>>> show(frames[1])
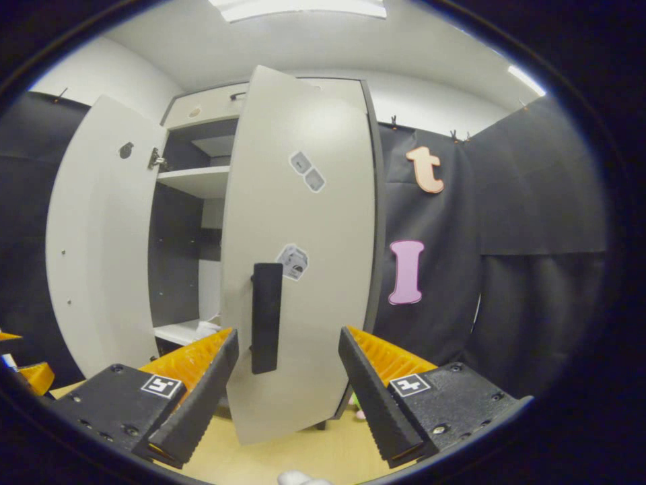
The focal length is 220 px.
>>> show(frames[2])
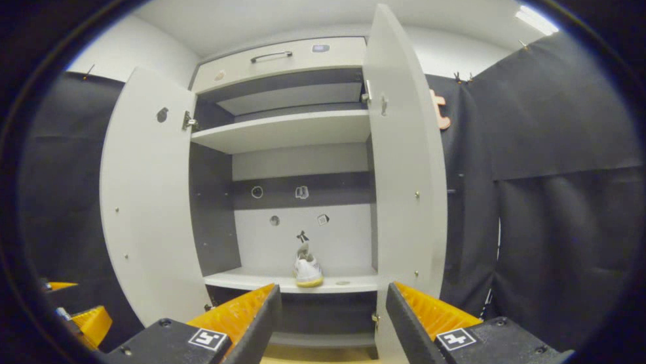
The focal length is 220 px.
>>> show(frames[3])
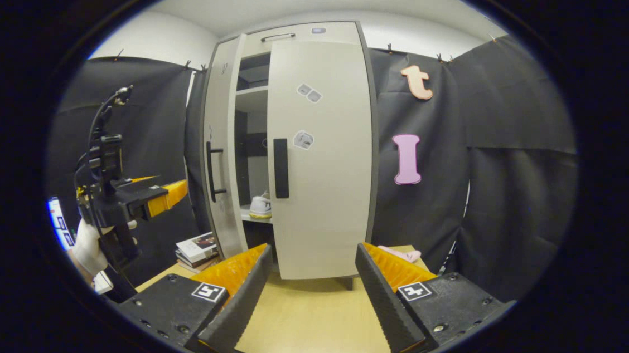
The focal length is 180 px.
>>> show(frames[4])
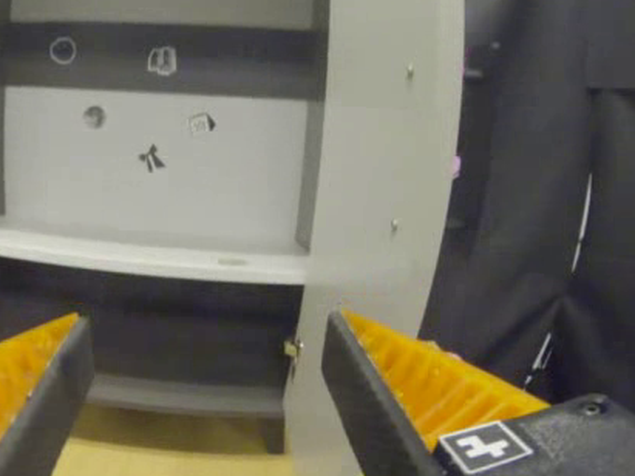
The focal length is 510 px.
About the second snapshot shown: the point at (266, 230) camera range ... 723 mm
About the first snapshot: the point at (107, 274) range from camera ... 257 mm
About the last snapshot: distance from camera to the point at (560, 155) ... 950 mm
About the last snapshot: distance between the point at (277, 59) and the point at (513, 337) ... 905 mm
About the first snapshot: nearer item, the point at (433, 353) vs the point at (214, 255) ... The point at (214, 255)
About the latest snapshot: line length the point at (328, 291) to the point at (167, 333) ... 374 mm
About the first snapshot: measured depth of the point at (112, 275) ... 271 mm
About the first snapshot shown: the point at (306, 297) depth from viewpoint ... 312 mm
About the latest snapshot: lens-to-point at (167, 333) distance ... 703 mm
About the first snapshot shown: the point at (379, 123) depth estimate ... 960 mm
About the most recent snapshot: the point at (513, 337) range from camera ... 1101 mm
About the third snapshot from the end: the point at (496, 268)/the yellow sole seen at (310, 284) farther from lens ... The point at (496, 268)
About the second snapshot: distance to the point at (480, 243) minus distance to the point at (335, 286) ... 369 mm
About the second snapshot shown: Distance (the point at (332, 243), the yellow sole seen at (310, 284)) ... 257 mm
